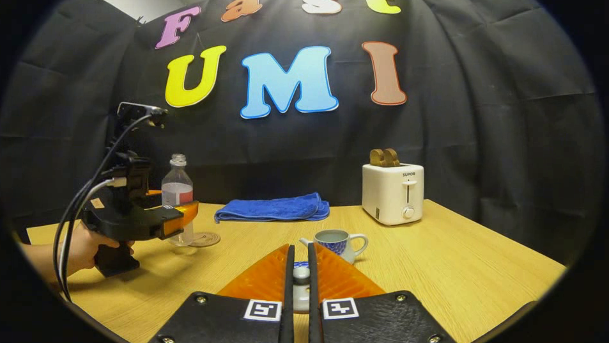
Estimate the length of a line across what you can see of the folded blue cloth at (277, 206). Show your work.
Actual size ≈ 34.0 cm
Edge pixels: (220, 208), (329, 206)
Size in pixels = √((329 - 220)² + (208 - 206)²) = 109 px
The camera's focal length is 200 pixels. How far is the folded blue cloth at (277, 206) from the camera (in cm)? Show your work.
Distance = focal length · actual size / size in pixels = 200 · 34.0 / 109 = 62.4 cm
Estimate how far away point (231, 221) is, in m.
0.559
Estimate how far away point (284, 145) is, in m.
0.701
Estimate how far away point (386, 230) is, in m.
0.429
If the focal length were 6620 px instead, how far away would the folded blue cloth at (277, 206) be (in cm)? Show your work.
Distance = focal length · actual size / size in pixels = 6620 · 34.0 / 109 = 2065.0 cm
